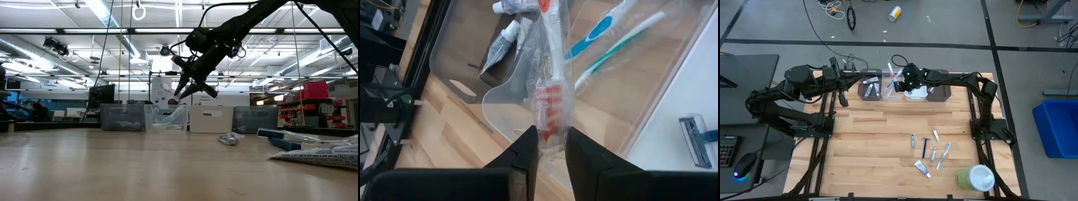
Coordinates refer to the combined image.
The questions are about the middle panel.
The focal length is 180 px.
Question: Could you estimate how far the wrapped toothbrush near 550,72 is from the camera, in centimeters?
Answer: 10cm.

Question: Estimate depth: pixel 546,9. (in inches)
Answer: 4in.

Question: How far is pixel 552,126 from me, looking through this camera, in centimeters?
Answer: 10cm.

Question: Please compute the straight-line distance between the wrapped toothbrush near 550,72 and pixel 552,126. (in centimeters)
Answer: 3cm.

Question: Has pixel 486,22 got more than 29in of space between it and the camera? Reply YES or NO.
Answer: NO.

